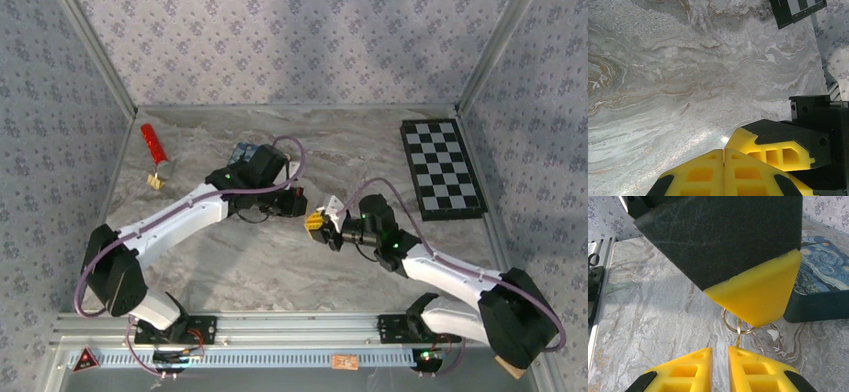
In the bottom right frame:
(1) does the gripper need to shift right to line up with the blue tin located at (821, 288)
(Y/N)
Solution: Y
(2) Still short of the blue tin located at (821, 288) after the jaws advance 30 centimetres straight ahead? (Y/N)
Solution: N
